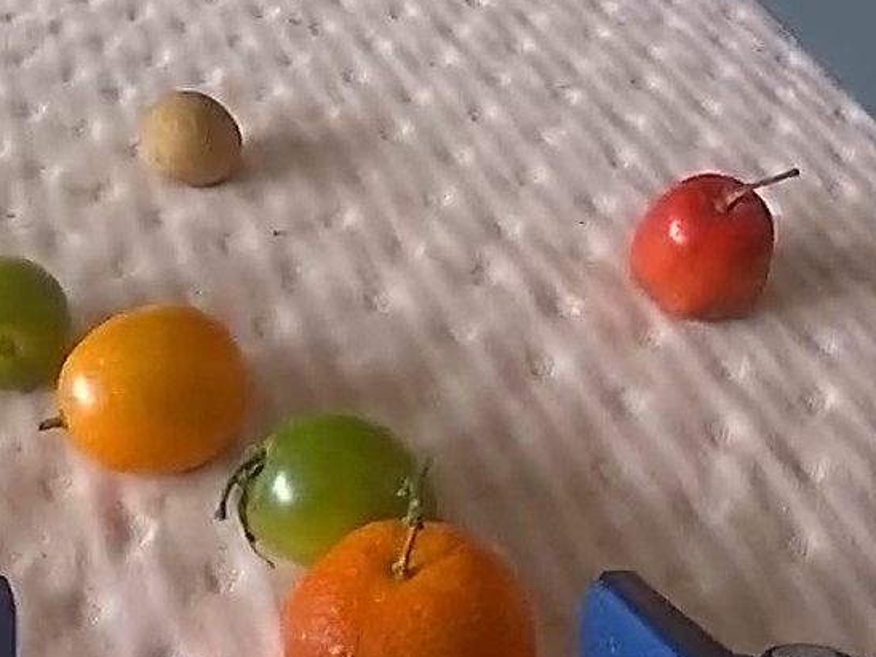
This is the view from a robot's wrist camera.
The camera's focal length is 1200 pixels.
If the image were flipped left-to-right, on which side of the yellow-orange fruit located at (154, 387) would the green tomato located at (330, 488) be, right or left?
left
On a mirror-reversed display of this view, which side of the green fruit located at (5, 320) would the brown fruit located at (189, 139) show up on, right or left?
left
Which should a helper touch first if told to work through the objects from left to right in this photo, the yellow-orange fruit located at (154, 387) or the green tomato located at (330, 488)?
the yellow-orange fruit
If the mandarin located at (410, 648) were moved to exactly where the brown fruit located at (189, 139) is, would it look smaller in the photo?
yes
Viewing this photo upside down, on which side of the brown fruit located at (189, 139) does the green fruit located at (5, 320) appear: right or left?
right
